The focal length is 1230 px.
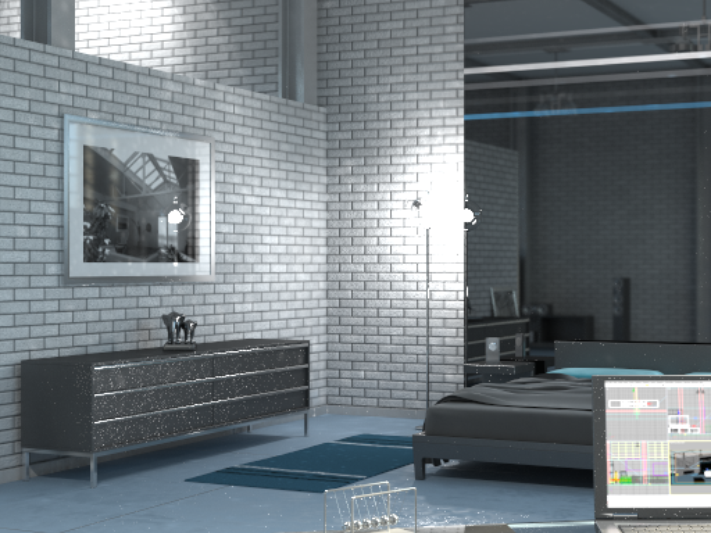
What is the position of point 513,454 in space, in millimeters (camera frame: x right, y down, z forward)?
(856, 1024, 6648)

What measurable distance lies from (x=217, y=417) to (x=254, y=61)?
12.2 feet

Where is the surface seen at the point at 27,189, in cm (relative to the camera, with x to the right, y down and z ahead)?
(-186, -44, 724)

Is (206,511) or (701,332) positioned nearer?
(206,511)

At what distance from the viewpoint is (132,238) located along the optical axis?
8016 mm

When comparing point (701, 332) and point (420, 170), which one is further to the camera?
point (420, 170)

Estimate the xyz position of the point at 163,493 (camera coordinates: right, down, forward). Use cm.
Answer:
(-102, 121, 669)

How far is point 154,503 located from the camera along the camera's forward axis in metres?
6.42

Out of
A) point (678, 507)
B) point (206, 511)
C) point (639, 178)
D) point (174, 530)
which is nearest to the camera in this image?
point (678, 507)

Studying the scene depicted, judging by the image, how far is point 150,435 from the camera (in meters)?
7.34

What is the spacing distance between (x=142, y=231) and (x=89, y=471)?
5.22 ft

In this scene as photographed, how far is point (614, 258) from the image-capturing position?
28.8 ft

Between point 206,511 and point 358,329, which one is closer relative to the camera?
point 206,511

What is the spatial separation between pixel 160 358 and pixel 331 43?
3.73m

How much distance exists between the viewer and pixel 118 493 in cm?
671

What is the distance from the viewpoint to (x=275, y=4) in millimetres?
10377

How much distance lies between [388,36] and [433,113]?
2.46 feet

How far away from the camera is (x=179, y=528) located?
19.0 ft

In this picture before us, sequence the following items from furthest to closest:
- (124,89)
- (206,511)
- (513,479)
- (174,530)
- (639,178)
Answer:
(639,178) > (124,89) > (513,479) > (206,511) > (174,530)

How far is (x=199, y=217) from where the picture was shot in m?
8.62

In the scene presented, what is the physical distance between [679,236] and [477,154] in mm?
1693

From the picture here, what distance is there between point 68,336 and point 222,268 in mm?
1603

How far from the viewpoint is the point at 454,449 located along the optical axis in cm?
682
